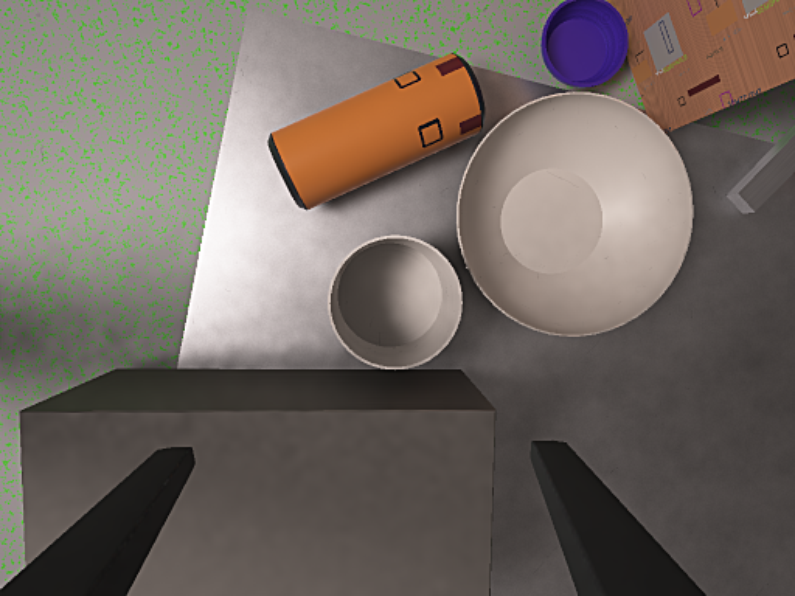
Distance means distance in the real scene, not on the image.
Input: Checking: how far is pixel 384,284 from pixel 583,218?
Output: Approx. 15.2 cm
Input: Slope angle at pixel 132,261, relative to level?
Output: Approx. 0 degrees
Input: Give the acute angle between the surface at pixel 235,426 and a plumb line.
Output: Approx. 90 degrees
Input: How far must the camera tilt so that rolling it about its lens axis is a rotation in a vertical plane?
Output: Approx. 84 degrees
